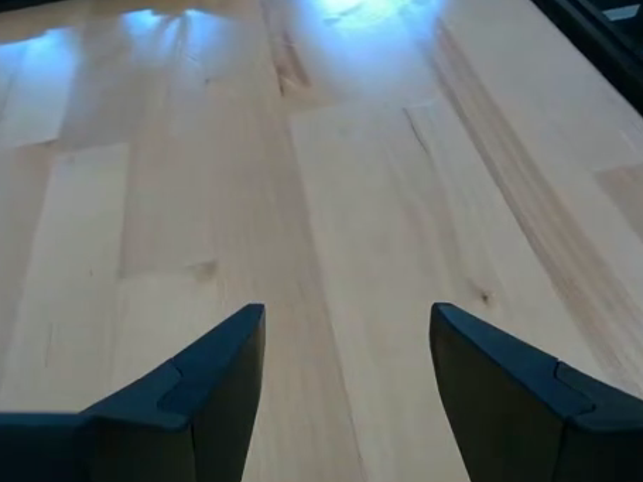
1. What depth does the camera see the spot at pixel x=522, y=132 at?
Roughly 9.8 inches.
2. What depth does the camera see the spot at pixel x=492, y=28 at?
Roughly 12.0 inches.
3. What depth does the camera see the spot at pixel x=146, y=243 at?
Roughly 8.7 inches.
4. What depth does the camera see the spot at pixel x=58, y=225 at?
Roughly 9.1 inches.
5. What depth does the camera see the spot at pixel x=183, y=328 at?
Roughly 7.6 inches.
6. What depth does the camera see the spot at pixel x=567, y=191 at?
Roughly 8.8 inches.
